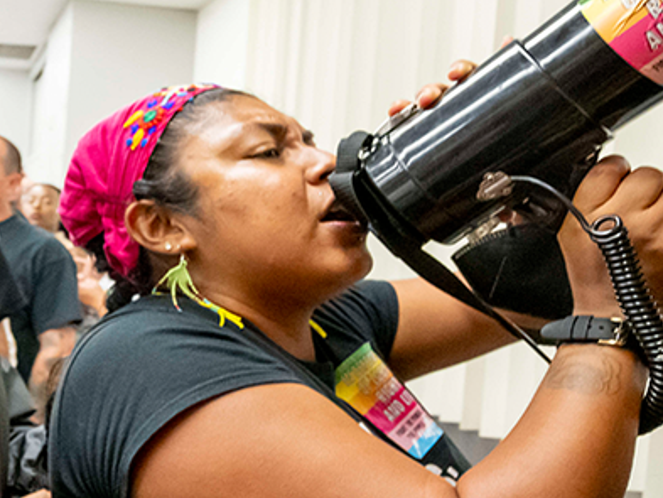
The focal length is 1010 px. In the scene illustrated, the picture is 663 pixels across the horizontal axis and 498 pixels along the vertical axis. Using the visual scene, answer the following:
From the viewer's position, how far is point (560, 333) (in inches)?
38.6

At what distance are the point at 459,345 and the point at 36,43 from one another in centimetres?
678

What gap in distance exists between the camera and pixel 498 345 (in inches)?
67.7

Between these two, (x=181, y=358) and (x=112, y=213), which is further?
(x=112, y=213)

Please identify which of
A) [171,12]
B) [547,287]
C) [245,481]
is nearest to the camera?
[245,481]

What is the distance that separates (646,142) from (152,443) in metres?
1.61

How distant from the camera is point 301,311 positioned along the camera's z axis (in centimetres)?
130

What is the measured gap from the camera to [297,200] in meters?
1.26

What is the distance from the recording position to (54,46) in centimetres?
696

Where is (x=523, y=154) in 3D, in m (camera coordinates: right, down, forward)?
(0.17, -0.09, 0.99)

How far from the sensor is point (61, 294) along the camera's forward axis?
3361 millimetres

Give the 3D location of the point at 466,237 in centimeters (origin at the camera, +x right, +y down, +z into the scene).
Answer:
(13, -1, 107)

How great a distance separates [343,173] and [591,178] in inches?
9.5

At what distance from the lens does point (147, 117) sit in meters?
1.38

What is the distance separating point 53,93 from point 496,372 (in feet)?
16.4

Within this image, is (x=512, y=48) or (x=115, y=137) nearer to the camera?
(x=512, y=48)

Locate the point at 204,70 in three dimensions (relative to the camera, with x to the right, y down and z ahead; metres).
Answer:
(-0.79, -1.09, 6.18)

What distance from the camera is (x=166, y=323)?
41.4 inches

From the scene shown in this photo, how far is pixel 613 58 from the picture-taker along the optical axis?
0.95m

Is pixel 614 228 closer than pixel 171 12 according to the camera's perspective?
Yes

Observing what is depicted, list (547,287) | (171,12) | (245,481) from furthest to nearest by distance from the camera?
1. (171,12)
2. (547,287)
3. (245,481)

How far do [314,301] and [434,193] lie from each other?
1.06ft

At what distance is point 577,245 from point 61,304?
262cm
